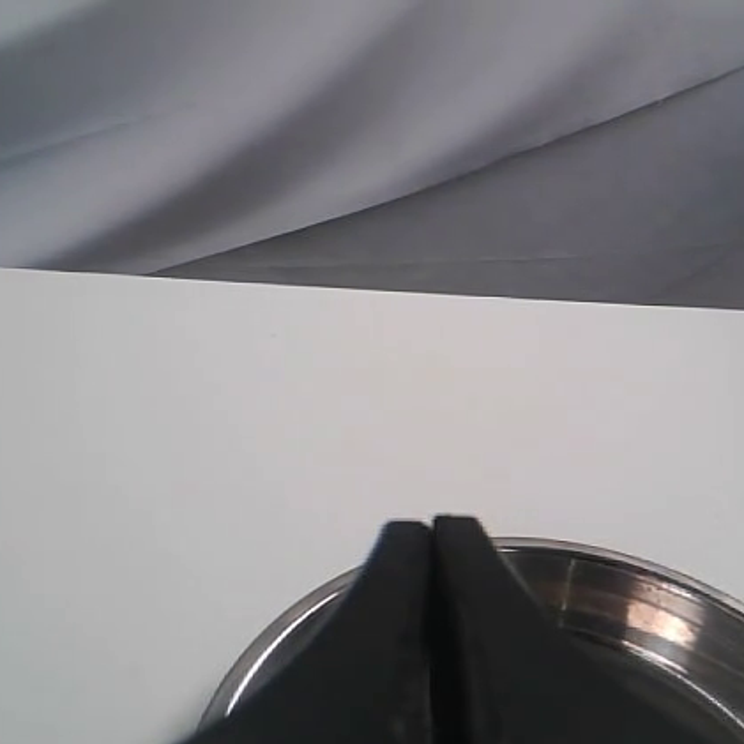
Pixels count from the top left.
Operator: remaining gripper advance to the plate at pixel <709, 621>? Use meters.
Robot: 0.170
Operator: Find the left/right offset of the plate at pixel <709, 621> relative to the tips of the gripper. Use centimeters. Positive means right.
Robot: 10.4
